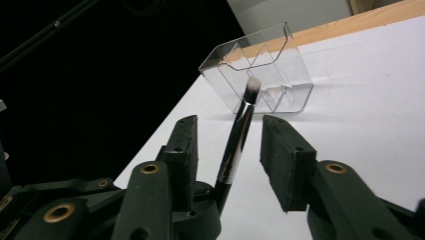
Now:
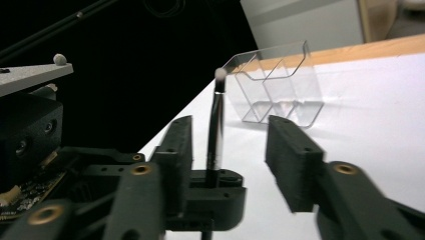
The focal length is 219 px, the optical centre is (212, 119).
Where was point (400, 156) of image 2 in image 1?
[396, 131]
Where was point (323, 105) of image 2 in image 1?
[312, 87]
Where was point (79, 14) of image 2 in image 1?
[57, 23]
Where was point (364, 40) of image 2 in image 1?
[350, 12]
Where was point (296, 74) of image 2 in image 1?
[280, 58]
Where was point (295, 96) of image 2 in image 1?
[282, 81]
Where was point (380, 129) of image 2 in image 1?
[373, 105]
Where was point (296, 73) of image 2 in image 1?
[279, 57]
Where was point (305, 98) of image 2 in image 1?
[293, 82]
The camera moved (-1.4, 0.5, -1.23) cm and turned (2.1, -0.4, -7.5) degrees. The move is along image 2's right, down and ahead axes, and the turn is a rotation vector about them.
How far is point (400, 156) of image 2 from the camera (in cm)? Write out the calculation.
Same point in image 1: (396, 131)
Lens distortion: small
Without the rotation = (396, 131) rotated by (-2.1, 0.4, 7.5) degrees = (396, 163)
Parallax in y = 163 - 156 = 7 px, too small to triangulate
Estimated depth ≈ 20.9 cm
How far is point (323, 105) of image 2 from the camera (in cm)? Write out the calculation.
Same point in image 1: (312, 87)
Lens distortion: small
Without the rotation = (312, 87) rotated by (-2.1, 0.4, 7.5) degrees = (316, 108)
Parallax in x = 316 - 323 = -7 px, too small to triangulate
Estimated depth ≈ 31.7 cm
